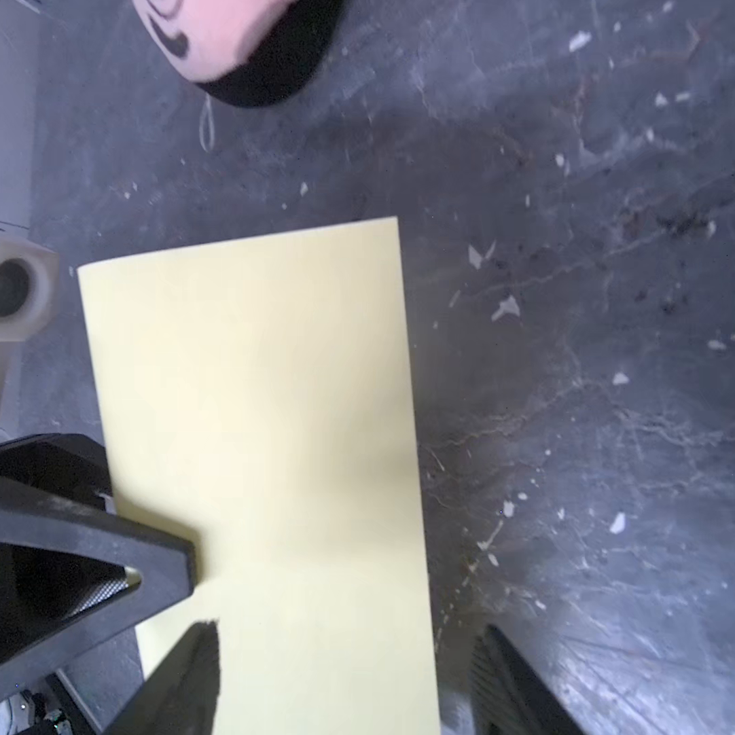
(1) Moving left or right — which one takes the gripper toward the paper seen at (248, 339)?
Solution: left
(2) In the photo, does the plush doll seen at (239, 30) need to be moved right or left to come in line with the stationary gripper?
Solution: right
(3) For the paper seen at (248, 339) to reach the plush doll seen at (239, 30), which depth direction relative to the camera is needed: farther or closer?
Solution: farther
